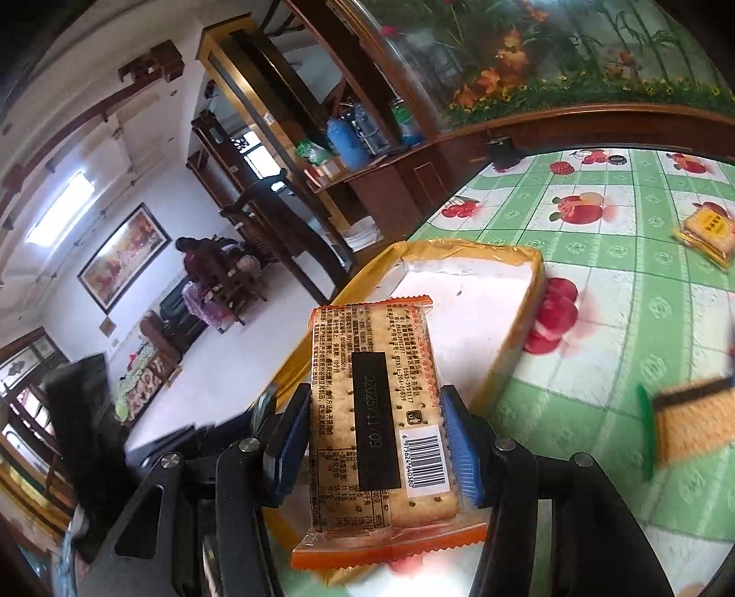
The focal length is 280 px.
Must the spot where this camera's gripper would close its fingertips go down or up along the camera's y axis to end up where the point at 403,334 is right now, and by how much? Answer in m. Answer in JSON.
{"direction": "up", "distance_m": 0.028}

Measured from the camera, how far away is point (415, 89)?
3.426 feet

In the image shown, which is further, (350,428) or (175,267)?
(175,267)

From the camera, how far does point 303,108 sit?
1676 millimetres

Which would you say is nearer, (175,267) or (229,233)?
(175,267)

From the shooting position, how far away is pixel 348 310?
137 millimetres

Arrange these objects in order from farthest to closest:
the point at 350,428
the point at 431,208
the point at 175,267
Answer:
the point at 175,267 → the point at 431,208 → the point at 350,428

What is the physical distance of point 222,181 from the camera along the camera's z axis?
3.81 meters

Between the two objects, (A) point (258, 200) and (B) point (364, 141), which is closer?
(A) point (258, 200)

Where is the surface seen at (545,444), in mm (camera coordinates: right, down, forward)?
(105, 79, 136)

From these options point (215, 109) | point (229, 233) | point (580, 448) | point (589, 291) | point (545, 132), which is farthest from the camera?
point (229, 233)

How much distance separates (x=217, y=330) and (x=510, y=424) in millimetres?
3969

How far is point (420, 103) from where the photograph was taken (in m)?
1.09

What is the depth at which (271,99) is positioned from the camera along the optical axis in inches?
59.67

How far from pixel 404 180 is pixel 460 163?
11.97 inches

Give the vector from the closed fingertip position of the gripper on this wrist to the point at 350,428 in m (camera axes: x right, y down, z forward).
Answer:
(-0.010, 0.006, -0.030)

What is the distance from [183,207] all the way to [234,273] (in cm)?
239.0

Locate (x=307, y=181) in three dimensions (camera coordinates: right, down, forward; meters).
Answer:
(-0.504, -1.000, 1.895)

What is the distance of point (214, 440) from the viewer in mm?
165

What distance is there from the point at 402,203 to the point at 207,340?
3.32 metres

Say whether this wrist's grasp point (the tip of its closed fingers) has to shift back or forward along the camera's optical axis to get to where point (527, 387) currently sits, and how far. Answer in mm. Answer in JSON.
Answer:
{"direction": "forward", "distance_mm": 42}

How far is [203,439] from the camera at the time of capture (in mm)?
163

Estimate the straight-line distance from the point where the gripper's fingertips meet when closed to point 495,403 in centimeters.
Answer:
9.7

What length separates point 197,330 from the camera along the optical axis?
12.484ft

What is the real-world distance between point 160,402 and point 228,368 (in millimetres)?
1775

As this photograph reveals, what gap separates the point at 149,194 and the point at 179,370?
3039 mm

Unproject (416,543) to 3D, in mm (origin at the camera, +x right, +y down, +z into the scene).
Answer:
(13, 73, 68)
